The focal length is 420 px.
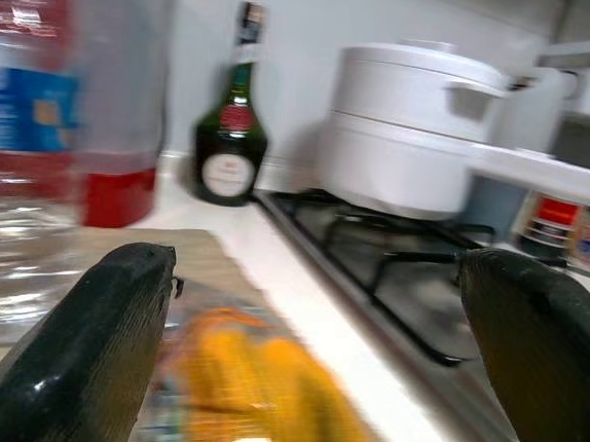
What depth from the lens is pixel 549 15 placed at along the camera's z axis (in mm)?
789

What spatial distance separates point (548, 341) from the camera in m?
0.068

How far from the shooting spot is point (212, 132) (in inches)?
19.74

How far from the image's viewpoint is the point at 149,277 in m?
0.079

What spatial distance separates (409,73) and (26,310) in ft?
1.289

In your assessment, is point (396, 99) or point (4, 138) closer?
point (4, 138)

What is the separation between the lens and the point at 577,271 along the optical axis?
57.2cm

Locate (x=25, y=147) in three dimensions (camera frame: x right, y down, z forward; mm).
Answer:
(-119, -33, 180)

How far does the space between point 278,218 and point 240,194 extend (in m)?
0.065

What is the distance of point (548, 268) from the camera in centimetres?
7.9

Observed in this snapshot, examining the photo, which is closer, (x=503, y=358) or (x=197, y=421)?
(x=503, y=358)

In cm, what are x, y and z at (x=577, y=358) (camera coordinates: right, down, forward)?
(4.2, 2.0, 6.3)

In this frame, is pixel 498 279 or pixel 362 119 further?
pixel 362 119

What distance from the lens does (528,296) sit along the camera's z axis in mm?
74

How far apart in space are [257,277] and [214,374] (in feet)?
0.727

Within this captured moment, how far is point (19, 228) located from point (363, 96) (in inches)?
14.33

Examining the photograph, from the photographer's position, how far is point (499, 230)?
60.7 centimetres

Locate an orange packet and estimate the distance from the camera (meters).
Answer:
[250, 388], 0.149 meters
